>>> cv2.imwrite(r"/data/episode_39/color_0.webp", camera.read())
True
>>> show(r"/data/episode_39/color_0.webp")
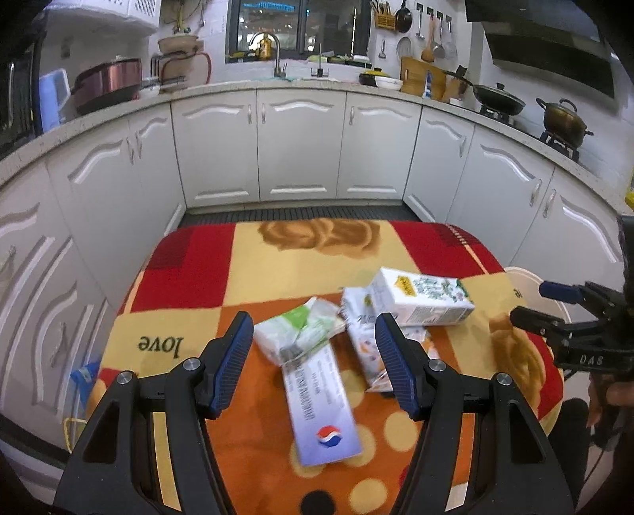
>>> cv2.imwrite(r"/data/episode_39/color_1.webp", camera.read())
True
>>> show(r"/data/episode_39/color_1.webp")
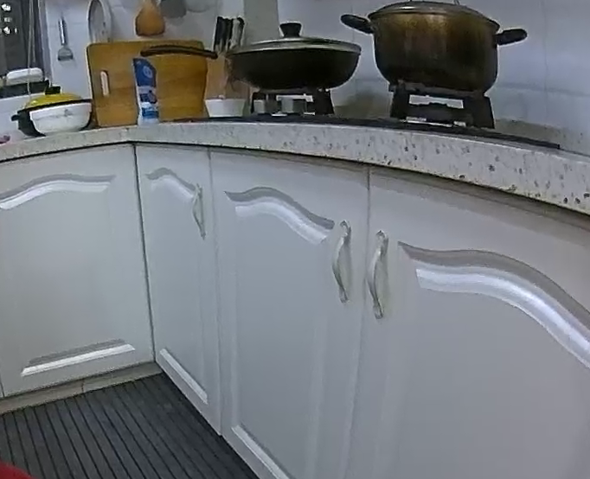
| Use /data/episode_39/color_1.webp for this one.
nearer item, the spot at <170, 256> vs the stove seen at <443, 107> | the stove seen at <443, 107> |
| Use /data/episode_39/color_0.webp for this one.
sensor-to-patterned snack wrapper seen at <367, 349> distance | 19.7 cm |
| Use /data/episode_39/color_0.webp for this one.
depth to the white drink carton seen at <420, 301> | 20.7 cm |
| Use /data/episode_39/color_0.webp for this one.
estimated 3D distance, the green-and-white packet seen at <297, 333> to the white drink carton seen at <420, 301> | 11.4 cm |
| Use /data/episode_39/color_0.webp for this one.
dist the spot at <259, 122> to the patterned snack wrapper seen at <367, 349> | 121.8 cm |
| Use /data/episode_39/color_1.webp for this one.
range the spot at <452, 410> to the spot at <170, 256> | 88.0 cm |
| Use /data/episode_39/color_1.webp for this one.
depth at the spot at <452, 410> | 57.4 cm |
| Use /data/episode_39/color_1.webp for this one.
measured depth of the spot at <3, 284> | 124.4 cm |
